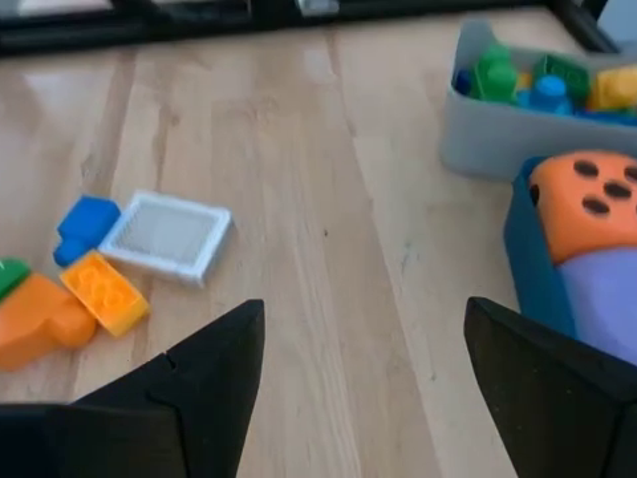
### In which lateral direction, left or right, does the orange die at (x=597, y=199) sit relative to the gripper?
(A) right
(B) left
A

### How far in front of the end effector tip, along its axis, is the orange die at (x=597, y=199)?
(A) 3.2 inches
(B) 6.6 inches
B

